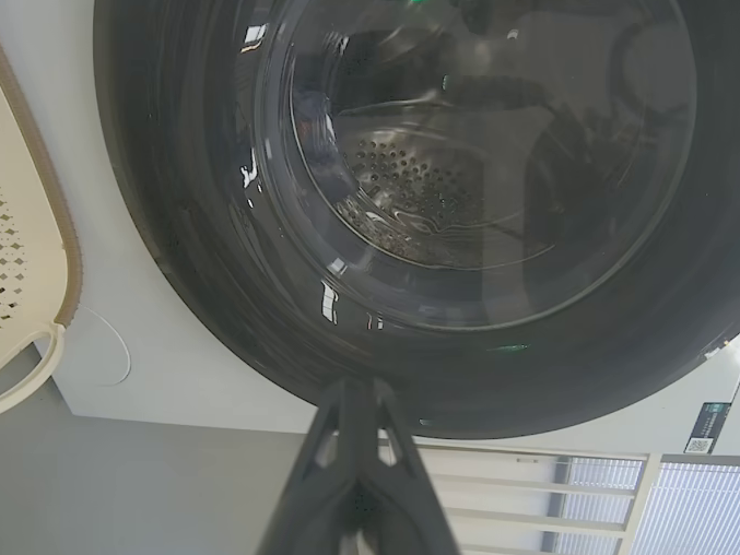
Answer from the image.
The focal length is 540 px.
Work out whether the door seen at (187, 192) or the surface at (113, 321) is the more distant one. The surface at (113, 321) sits farther back.
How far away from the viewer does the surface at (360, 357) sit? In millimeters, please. The depth is 420 millimeters.
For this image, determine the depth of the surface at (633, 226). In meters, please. Its depth is about 0.365 meters.
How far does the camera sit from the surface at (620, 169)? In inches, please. I'd estimate 14.1 inches.
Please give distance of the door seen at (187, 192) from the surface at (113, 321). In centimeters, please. They're about 18.7 centimeters apart.
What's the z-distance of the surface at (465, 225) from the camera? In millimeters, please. Looks like 412 millimeters.
